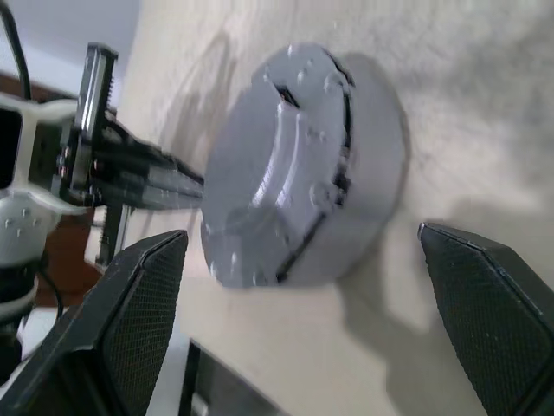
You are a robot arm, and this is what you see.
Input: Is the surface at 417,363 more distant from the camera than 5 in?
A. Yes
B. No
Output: B. No
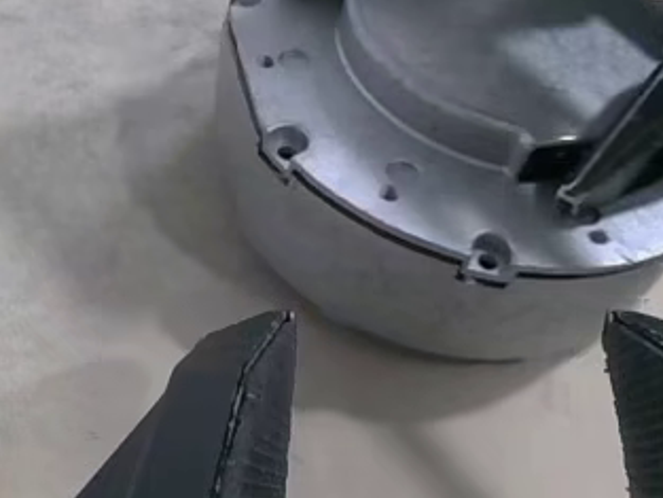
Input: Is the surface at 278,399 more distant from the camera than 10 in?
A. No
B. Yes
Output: A. No
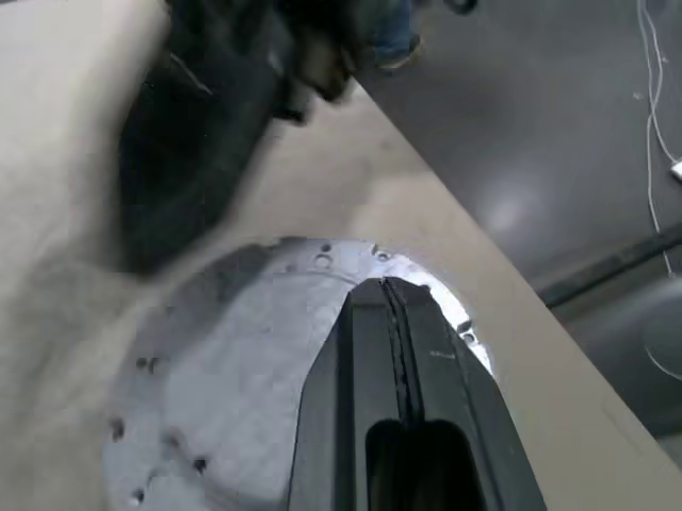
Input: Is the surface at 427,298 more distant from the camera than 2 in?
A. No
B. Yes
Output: B. Yes
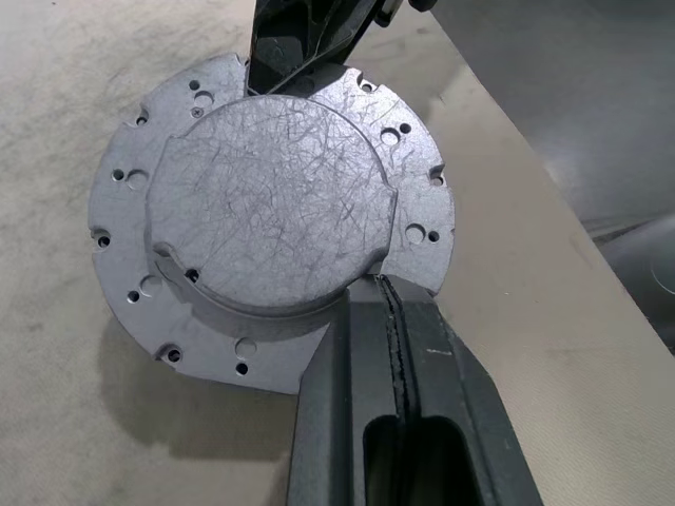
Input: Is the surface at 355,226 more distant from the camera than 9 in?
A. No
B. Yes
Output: A. No
